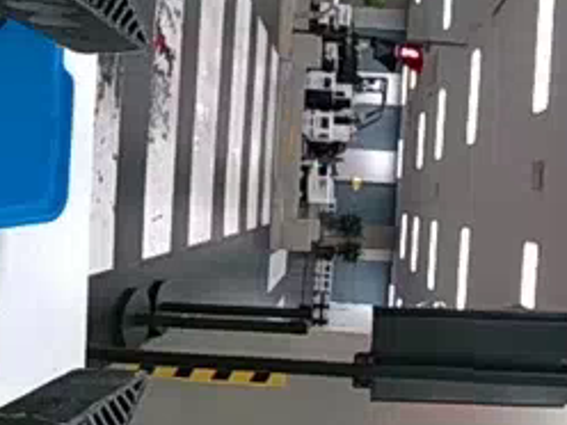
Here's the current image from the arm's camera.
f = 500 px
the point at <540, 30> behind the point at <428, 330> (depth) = 8 ft.
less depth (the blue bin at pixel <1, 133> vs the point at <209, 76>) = The blue bin at pixel <1, 133>.
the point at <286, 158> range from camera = 22 ft.
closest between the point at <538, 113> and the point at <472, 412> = The point at <472, 412>.
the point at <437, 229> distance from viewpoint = 26 ft.
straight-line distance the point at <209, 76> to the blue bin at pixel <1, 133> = 11 ft.
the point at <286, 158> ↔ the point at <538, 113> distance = 11 ft.
